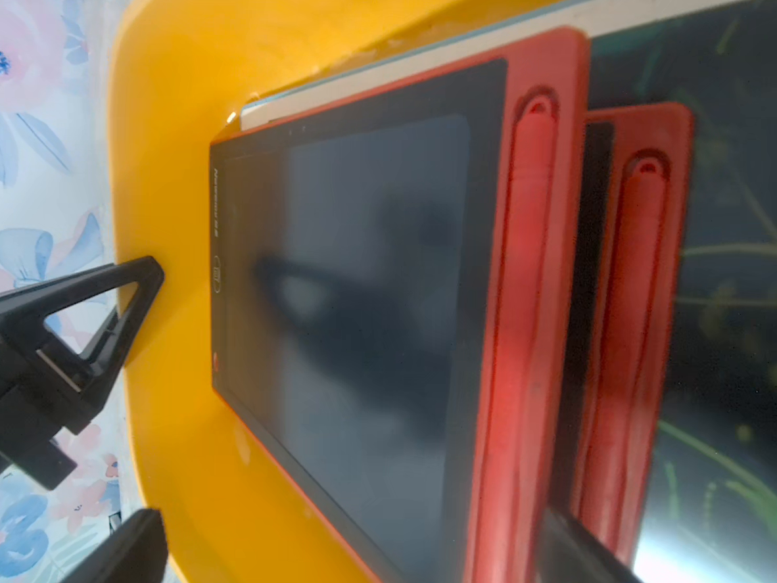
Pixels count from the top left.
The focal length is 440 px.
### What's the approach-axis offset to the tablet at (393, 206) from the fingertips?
approximately 64 millimetres

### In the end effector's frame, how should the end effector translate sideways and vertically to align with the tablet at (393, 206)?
right 9 millimetres, up 47 millimetres

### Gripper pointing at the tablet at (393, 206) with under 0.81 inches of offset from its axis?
no

